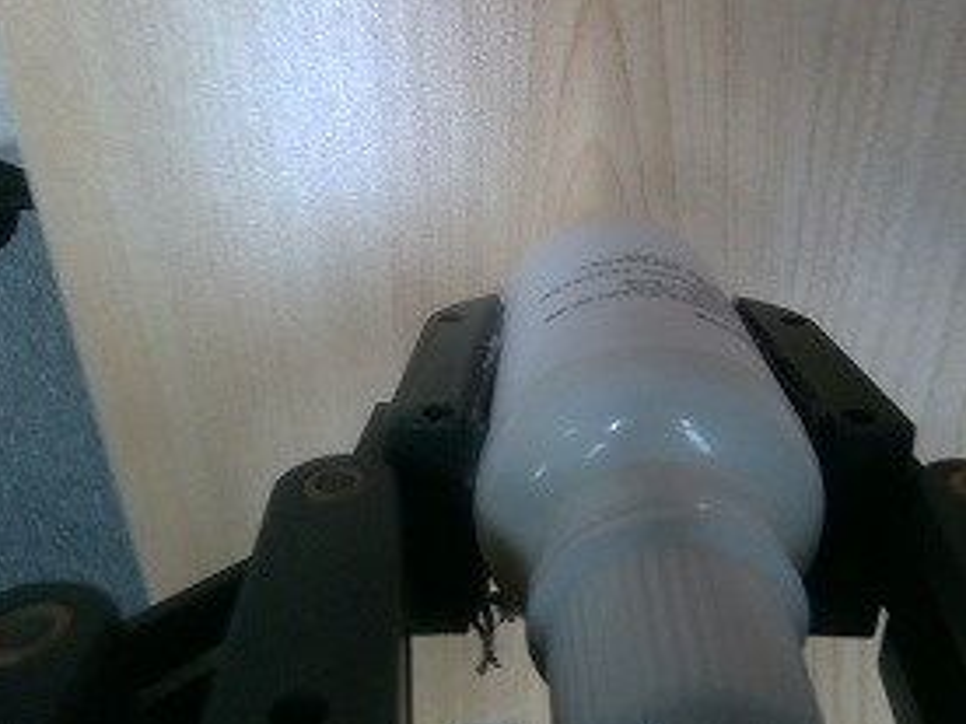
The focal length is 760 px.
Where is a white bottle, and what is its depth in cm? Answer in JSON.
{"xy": [649, 484], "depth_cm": 6.6}
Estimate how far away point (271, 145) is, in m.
0.163
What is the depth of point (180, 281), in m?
0.175
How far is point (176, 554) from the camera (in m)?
0.208
